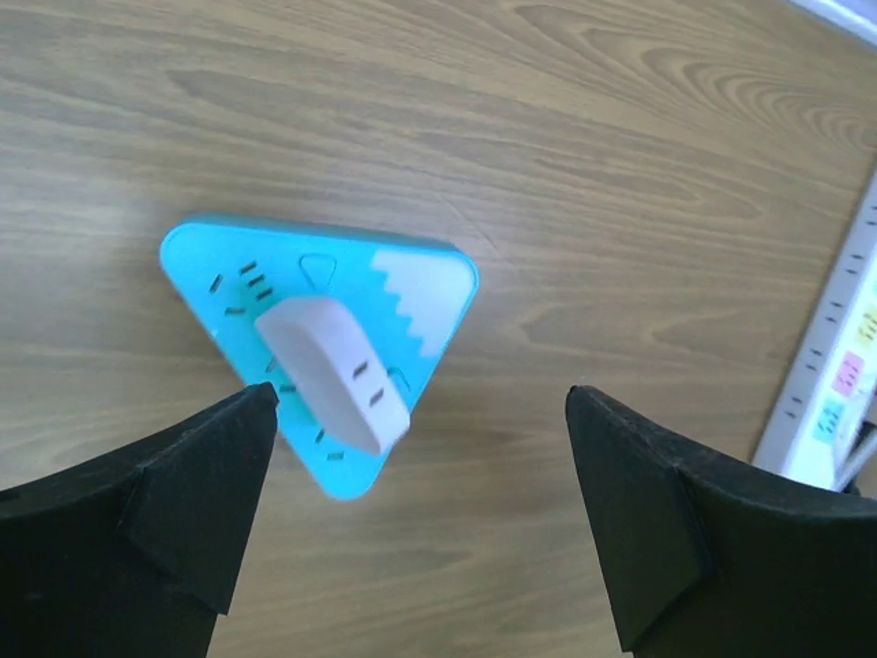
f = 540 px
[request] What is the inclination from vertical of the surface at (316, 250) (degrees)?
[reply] 81°
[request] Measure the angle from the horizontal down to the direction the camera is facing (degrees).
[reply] 63°
